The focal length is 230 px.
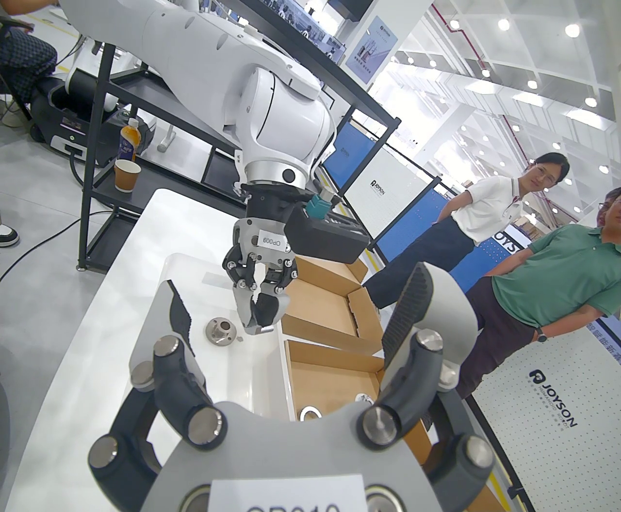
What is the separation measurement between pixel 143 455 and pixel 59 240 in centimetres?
123.6

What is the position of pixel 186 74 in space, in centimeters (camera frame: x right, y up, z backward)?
(-13.8, 20.4, -25.5)

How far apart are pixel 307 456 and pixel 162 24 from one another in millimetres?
385

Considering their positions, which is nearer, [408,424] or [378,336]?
[408,424]

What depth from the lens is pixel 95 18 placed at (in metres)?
0.236

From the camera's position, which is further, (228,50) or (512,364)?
(512,364)

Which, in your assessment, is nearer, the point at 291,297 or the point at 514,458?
the point at 291,297

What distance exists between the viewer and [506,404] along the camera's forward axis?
1409 mm

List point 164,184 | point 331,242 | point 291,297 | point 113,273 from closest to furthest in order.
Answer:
point 331,242 < point 113,273 < point 291,297 < point 164,184

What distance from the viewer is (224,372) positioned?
362 millimetres

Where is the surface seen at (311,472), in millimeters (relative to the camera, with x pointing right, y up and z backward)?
(1, -47, -48)

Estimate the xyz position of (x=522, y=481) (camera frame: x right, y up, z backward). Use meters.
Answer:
(1.288, -1.362, -1.204)

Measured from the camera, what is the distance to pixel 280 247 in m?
0.255

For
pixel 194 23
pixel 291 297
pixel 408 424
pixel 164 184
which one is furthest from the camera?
pixel 164 184

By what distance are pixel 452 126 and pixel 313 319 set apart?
185.82 inches

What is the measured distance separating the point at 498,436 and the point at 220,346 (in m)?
1.988

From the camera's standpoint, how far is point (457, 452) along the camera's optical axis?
57mm

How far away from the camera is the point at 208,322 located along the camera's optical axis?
402 mm

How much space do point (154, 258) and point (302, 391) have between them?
0.360m

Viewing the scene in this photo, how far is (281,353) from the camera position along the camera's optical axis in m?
0.348

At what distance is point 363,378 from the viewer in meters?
0.521

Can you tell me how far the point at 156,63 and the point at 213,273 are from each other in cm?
31.6

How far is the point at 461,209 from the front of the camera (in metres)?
1.345
